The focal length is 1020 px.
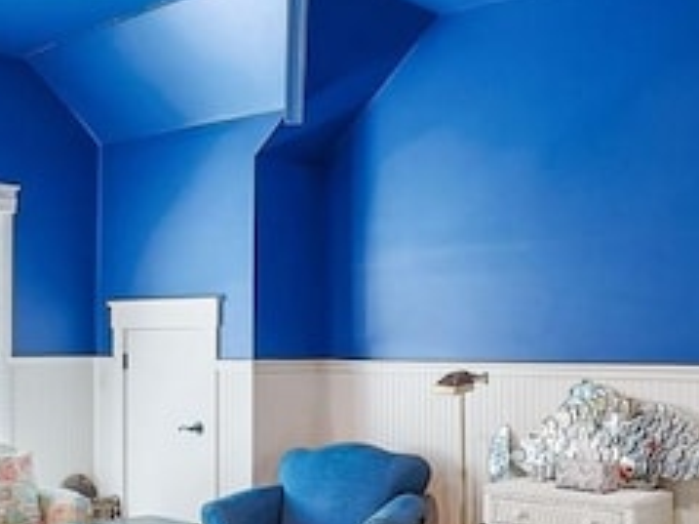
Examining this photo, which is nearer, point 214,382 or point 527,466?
point 527,466

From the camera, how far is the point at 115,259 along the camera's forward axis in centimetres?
602

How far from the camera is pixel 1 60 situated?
5768 mm

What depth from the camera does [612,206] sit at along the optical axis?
4.44 metres

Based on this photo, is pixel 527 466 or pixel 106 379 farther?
pixel 106 379

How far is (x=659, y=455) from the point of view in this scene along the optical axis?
13.5 ft

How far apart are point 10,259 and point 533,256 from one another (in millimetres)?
2918

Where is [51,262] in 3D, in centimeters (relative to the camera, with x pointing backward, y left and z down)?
(-591, 173, 1)

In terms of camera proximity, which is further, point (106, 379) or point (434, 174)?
point (106, 379)

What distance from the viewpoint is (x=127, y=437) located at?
5.82 metres

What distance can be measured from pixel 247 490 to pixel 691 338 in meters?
2.17

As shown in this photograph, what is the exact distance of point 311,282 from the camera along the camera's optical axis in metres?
5.52

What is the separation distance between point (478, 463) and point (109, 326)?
95.8 inches

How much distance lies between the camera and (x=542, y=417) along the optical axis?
4.57 metres

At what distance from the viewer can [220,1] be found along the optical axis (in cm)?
484

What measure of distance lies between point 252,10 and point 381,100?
33.6 inches

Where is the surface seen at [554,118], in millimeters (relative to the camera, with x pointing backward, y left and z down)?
(-4649, -905, -626)

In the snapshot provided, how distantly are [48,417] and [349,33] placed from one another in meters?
2.77

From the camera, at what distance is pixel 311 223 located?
5.56 meters

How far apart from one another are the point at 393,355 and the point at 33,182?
7.63 feet

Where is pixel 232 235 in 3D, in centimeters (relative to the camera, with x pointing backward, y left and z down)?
(-538, 62, -13)
